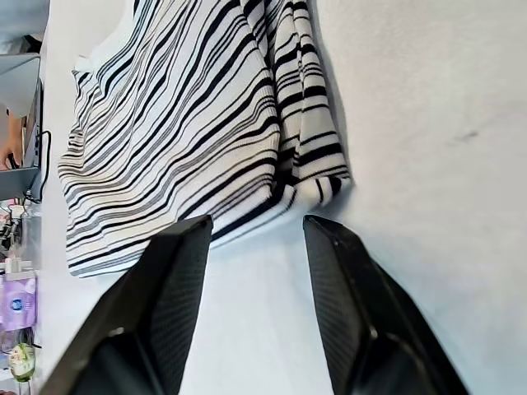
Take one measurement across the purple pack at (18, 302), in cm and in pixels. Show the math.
Actual span ≈ 12.7 cm
Opposite edges: (18, 273), (19, 328)
Span in pixels = sqrt((19 - 18)^2 + (328 - 273)^2) = 55 px
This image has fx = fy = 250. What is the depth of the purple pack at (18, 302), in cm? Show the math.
Depth = focal length * actual span / span in pixels = 250 * 12.7 / 55 = 57.7 cm
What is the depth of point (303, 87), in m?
0.106
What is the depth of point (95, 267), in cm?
24.9
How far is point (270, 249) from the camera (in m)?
0.125
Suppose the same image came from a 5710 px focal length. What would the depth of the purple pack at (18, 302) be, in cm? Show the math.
Depth = focal length * actual span / span in pixels = 5710 * 12.7 / 55 = 1318.5 cm
